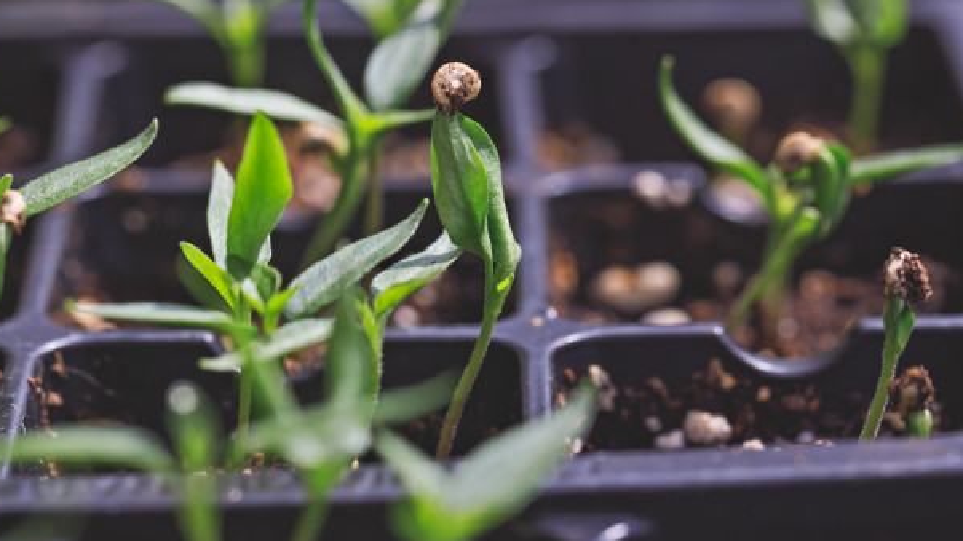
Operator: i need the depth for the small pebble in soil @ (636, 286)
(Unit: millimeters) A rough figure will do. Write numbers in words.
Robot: One hundred eighty-eight millimetres
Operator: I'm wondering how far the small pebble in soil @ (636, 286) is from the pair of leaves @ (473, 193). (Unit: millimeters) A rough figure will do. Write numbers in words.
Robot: Forty-eight millimetres
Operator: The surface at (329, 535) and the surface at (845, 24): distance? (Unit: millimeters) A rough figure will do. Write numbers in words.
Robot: Seventy-nine millimetres
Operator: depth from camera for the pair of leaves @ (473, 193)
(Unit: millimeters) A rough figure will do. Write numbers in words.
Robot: One hundred forty-four millimetres
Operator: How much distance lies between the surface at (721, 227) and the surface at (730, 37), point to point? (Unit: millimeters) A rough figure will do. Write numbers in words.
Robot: Twenty-four millimetres
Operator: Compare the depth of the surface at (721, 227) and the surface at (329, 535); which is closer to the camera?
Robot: The surface at (329, 535)
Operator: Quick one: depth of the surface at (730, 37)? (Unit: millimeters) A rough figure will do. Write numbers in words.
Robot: Two hundred five millimetres
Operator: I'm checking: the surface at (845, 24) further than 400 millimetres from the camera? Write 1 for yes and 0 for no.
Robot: 0
